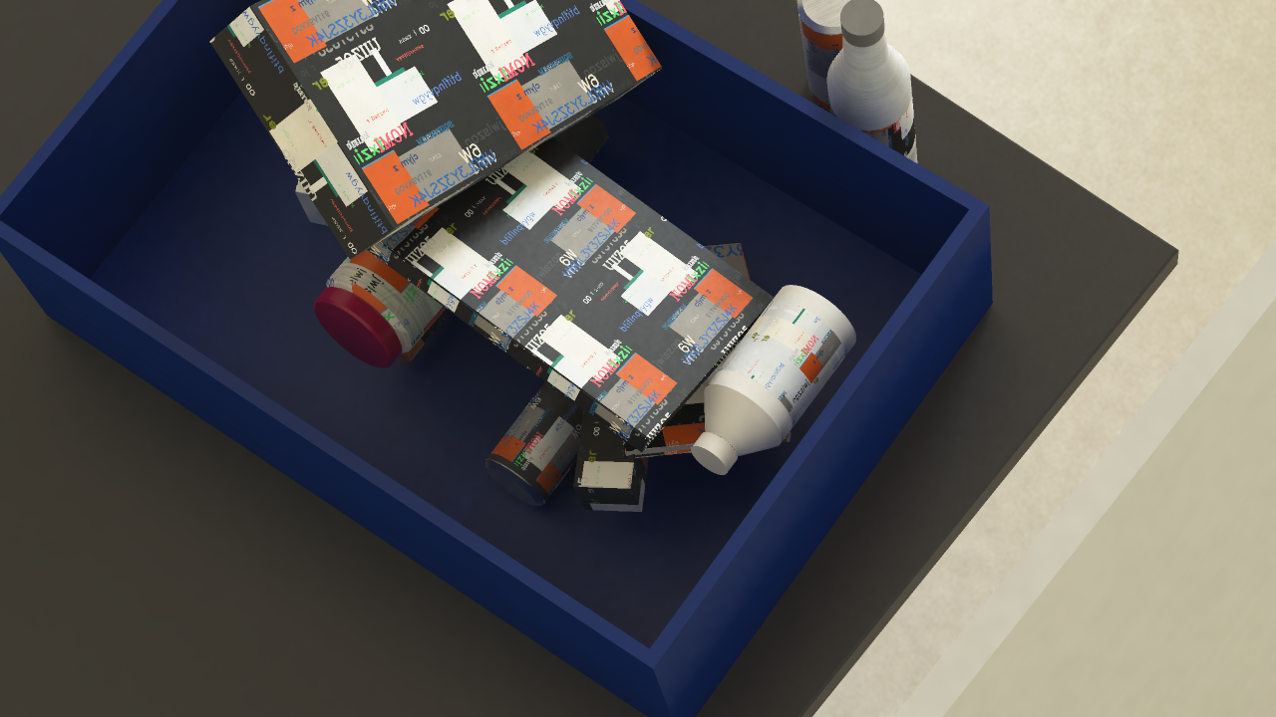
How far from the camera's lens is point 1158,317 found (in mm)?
3107

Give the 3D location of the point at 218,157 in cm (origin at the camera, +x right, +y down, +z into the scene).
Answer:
(-32.6, -15.6, 244.2)

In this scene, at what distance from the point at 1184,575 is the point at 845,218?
0.480 m

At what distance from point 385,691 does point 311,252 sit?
35.6 centimetres

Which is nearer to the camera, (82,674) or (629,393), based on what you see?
(629,393)

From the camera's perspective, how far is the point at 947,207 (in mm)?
2190

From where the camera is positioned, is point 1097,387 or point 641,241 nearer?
point 641,241

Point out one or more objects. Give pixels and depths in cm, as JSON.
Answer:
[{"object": "bottle", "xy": [772, 376], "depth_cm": 215.1}, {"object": "book", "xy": [581, 287], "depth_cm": 216.0}]

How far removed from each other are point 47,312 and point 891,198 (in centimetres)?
65.5

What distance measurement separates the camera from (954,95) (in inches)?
127.06

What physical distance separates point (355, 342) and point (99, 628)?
11.42 inches

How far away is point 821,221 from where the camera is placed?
2361 millimetres

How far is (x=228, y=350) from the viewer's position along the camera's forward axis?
7.802ft

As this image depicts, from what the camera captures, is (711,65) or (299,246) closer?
(711,65)

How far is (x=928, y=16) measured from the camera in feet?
10.714

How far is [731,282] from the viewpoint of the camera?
2.202 meters

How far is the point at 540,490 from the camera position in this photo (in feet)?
7.425

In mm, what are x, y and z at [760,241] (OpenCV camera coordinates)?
(92, -88, 2361)
